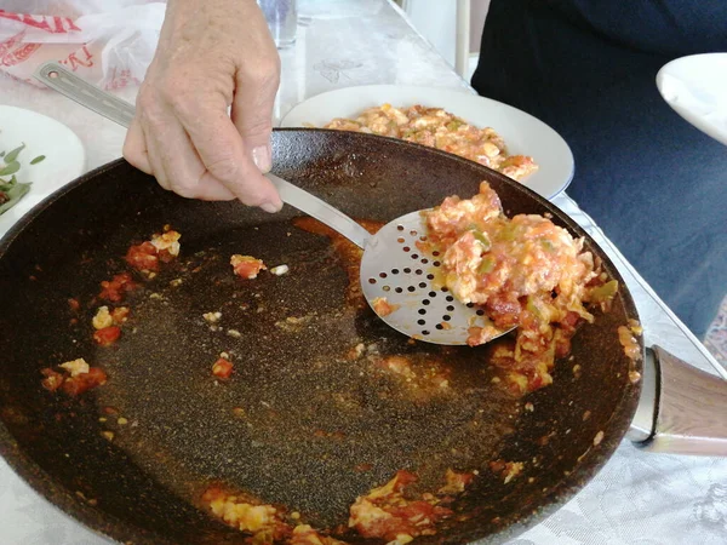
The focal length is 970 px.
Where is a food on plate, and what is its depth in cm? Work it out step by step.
Pixel: (440, 136)
Edges: (333, 119), (537, 165)
Apparent span = sqrt((537 - 333)^2 + (165 - 119)^2) = 209 px
True span: about 16.0 cm
Depth = focal length * true span / apparent span = 970 * 16.0 / 209 = 74.3 cm
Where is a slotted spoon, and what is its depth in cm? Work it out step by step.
Pixel: (379, 258)
Edges: (49, 62), (499, 334)
Apparent span = sqrt((499 - 49)^2 + (334 - 62)^2) = 526 px
True span: about 32.0 cm
Depth = focal length * true span / apparent span = 970 * 32.0 / 526 = 59.0 cm
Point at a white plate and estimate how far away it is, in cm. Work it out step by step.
Pixel: (467, 109)
Edges: (297, 104), (571, 153)
Apparent span = sqrt((571 - 297)^2 + (153 - 104)^2) = 278 px
True span: about 21.9 cm
Depth = focal length * true span / apparent span = 970 * 21.9 / 278 = 76.4 cm
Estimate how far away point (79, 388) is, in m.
0.519
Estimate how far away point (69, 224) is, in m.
0.569
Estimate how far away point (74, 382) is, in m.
0.520
